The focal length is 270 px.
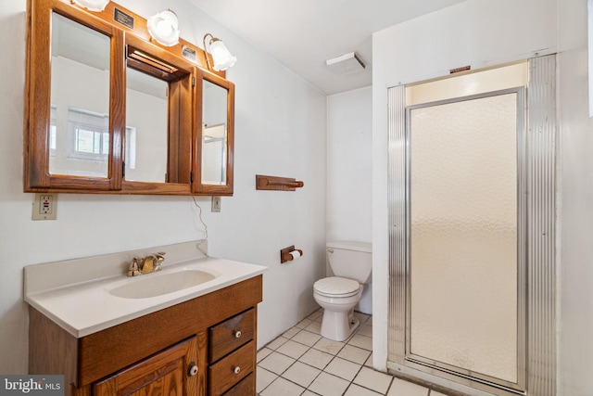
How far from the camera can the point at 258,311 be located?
6.75 ft

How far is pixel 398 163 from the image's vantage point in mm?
1828

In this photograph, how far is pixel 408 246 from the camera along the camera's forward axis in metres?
1.80

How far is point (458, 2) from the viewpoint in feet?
5.27

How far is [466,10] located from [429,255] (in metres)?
1.51

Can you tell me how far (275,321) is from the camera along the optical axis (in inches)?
88.3

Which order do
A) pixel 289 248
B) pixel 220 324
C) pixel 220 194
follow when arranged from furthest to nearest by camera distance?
pixel 289 248 > pixel 220 194 > pixel 220 324

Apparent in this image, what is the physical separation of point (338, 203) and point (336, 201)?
3 centimetres

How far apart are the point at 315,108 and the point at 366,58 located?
0.74 m

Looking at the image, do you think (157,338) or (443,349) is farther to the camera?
(443,349)

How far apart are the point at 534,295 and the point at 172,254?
1984 millimetres

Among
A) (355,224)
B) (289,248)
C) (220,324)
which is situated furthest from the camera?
(355,224)

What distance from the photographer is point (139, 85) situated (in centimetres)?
137

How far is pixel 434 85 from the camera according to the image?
1.78 meters

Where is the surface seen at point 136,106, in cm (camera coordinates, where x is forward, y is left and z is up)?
(135, 80, 46)

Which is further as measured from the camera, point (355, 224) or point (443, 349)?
point (355, 224)

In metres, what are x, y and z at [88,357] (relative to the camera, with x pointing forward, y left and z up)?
(0.78, 0.60, -0.46)

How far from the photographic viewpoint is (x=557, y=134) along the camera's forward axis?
1374mm

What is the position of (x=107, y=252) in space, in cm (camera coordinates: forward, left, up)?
(125, 88, -25)

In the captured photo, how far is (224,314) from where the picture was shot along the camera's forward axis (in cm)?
119

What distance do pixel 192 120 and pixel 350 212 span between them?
1.92 m

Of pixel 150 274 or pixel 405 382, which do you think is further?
pixel 405 382

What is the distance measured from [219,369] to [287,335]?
127 centimetres
